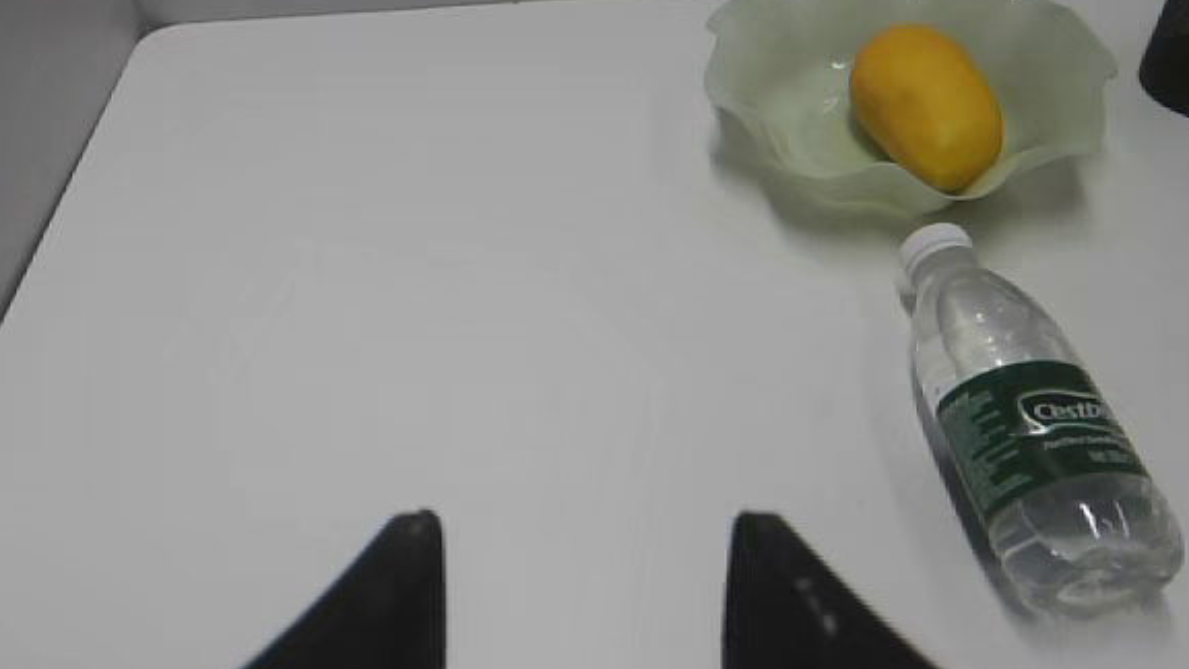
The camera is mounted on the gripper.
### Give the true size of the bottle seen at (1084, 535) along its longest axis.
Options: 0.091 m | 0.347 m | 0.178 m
0.178 m

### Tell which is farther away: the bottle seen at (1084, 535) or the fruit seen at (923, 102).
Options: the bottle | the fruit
the fruit

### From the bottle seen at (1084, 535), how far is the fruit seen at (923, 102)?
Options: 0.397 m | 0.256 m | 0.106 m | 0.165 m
0.256 m

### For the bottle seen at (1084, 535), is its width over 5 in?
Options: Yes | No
No

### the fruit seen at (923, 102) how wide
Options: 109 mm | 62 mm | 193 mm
62 mm

